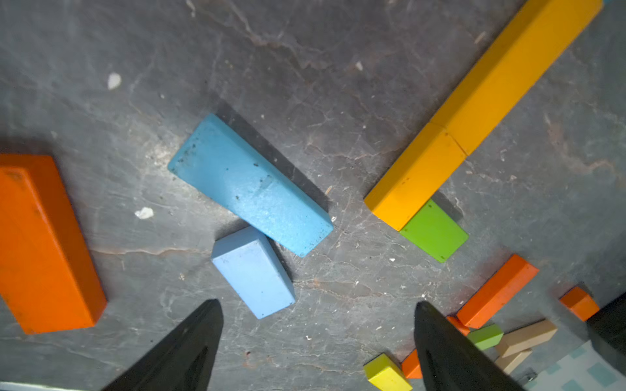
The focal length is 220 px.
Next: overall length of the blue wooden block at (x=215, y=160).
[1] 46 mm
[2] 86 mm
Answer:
2
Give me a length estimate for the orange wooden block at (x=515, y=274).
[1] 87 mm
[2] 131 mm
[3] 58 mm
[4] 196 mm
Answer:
1
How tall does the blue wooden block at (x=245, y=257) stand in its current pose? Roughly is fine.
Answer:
15 mm
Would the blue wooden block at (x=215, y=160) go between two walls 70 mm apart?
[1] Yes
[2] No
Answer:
1
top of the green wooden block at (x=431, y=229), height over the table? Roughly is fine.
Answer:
15 mm
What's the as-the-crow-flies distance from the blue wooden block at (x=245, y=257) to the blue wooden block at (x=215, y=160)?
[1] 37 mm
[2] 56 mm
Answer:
2
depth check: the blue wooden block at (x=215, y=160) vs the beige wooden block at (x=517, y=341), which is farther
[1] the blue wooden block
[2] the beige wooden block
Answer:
2
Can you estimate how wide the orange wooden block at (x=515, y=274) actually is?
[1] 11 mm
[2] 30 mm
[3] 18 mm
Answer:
2
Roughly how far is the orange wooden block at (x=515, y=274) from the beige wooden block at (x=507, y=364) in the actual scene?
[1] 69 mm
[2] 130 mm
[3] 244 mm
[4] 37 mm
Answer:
3
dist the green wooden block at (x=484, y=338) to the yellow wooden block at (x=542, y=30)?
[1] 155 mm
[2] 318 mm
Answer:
2
